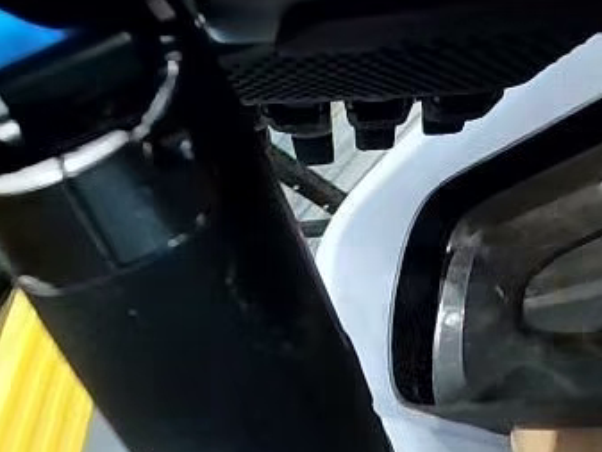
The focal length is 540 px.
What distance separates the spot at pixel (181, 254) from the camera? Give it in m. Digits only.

0.052

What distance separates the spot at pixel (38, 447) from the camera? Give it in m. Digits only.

0.252

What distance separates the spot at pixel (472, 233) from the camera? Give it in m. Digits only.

0.236

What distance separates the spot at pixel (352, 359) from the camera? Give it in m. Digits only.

0.069

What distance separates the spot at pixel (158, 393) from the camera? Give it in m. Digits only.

0.057

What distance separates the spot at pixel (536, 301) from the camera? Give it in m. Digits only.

0.199

